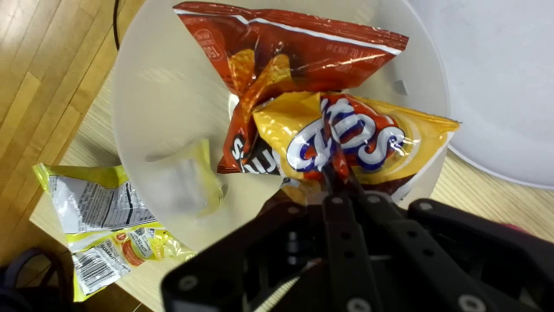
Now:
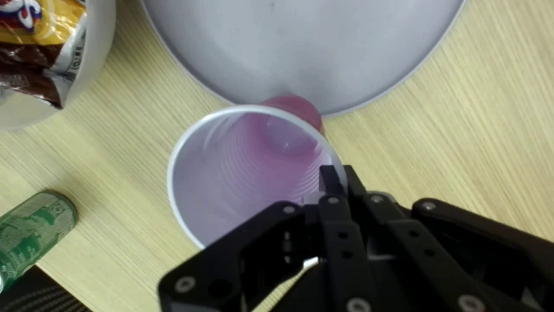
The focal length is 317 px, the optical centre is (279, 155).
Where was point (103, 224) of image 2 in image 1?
out of view
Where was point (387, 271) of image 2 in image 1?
on the gripper
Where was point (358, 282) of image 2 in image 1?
on the gripper
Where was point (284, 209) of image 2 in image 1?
on the gripper
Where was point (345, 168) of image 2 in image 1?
moved
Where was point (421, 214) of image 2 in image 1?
on the gripper
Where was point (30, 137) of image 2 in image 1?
hidden
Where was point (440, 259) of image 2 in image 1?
on the gripper
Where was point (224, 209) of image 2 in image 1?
out of view
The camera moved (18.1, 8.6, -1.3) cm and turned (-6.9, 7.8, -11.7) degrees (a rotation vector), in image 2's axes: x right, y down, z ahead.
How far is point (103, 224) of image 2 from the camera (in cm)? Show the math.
In image 1: out of view, so can't triangulate
Depth by eye ≈ 37.6 cm
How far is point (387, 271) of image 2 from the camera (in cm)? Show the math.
In image 1: it moves with the camera, so can't triangulate
Depth by eye ≈ 9.2 cm
